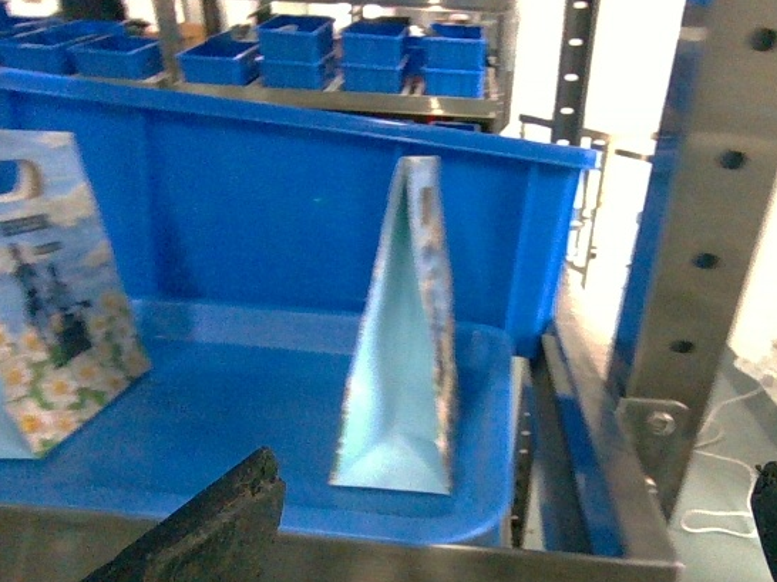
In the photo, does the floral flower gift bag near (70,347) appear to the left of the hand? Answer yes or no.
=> Yes
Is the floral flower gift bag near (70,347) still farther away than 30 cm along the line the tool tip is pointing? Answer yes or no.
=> No
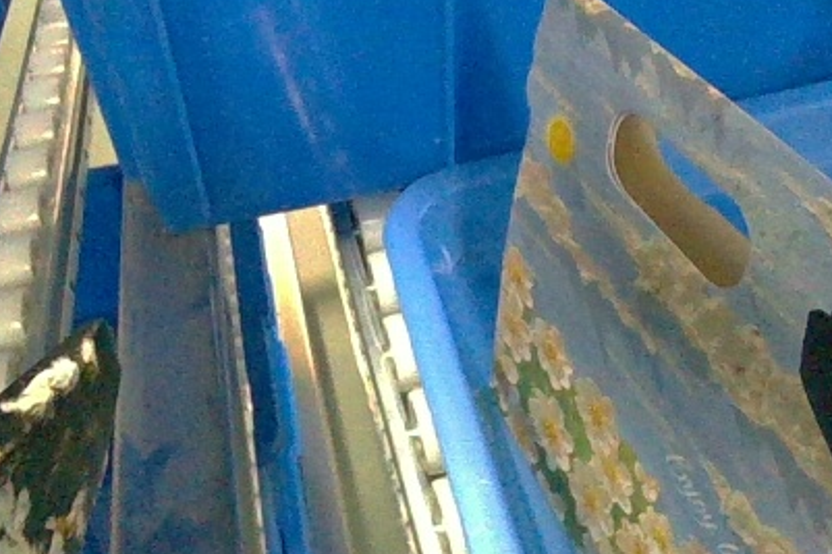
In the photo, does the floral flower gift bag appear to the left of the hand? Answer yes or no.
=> No
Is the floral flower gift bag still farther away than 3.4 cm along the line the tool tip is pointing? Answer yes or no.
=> Yes
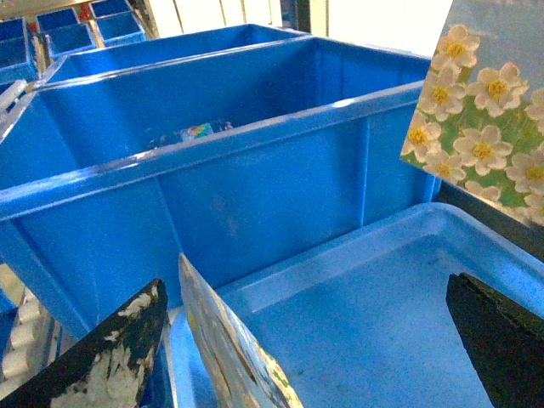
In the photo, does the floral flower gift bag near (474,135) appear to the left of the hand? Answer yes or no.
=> No
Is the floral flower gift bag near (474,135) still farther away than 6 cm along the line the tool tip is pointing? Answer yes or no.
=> Yes
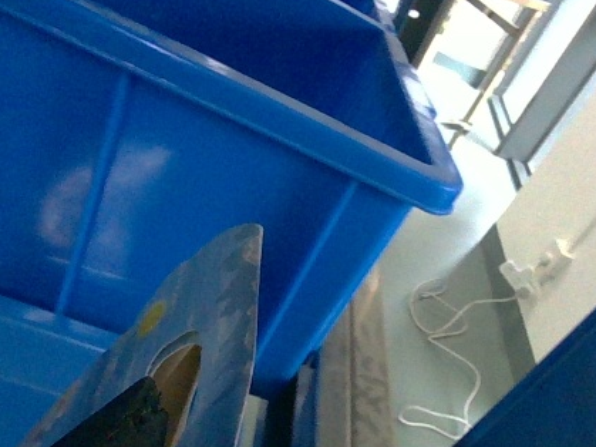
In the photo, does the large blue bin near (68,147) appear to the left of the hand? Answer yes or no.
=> Yes
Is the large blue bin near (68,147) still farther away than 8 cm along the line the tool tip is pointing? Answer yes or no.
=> Yes
